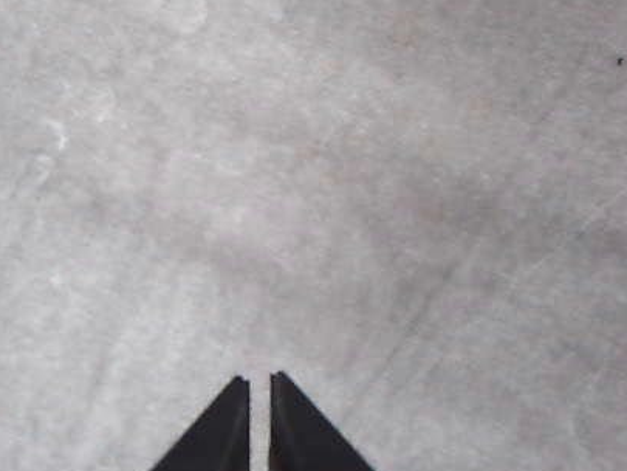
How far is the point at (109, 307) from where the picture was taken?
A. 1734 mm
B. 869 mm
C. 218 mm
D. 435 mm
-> C
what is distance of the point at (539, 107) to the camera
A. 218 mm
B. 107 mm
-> A
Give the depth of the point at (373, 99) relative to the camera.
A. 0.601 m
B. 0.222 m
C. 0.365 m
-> B
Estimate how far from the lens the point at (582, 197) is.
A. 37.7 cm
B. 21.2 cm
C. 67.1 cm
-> B
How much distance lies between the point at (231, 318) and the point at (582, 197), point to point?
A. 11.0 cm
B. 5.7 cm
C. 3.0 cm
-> A
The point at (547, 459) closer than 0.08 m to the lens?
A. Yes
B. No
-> B
